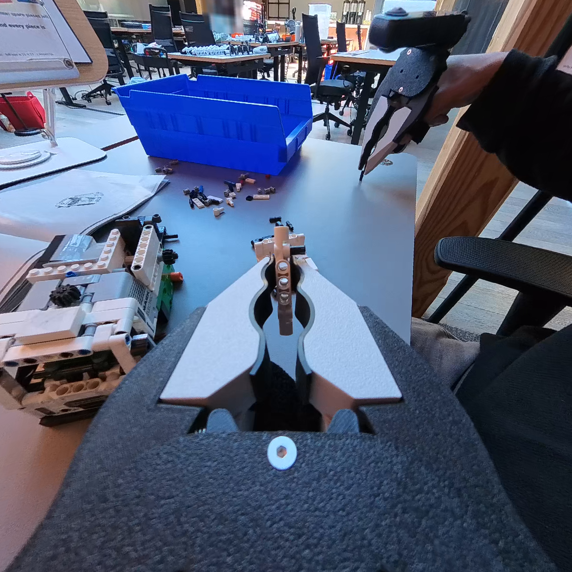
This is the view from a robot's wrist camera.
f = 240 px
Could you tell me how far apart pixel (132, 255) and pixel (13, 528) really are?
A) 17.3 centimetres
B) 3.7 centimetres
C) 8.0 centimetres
A
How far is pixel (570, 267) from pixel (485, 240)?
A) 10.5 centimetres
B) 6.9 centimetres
A
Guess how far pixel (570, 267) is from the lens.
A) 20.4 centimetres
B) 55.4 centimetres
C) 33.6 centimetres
C
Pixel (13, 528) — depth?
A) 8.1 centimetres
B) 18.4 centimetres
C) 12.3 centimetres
C
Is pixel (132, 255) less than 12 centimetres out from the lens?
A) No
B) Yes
A
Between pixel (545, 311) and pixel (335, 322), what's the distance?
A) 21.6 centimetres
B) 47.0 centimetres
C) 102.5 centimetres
B
